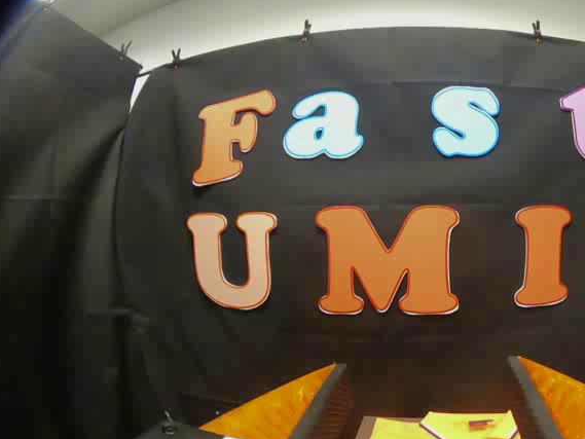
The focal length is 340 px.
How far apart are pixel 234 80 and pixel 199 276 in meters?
0.756

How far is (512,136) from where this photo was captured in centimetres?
76.5

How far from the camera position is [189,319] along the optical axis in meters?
1.047

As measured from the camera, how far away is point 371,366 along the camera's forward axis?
80.8 cm

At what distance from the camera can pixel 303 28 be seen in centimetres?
117.4

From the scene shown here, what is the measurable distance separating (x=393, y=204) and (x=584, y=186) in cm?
55.6

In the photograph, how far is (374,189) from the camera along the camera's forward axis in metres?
0.864

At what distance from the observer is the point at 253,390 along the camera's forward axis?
3.090 ft

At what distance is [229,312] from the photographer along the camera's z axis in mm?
987

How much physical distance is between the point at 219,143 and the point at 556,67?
1.158 meters

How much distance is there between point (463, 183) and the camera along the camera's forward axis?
0.785 metres

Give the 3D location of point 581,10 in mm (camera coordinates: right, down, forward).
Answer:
(1122, -1166, 813)

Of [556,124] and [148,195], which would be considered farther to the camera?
[148,195]

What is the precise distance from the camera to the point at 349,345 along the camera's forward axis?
2.738ft

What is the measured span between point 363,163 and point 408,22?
738 millimetres

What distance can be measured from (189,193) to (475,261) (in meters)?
0.898

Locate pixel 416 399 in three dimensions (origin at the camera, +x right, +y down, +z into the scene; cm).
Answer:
(29.0, 56.7, 75.3)

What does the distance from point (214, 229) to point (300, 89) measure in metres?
0.556

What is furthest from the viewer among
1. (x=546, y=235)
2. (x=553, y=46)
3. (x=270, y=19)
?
(x=270, y=19)

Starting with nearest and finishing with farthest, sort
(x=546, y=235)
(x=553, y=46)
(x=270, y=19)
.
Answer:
1. (x=546, y=235)
2. (x=553, y=46)
3. (x=270, y=19)

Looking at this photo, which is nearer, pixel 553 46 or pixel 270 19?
pixel 553 46

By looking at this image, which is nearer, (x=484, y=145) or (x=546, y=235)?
(x=546, y=235)

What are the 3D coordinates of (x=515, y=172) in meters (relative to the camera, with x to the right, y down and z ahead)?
(0.576, -0.155, 0.741)
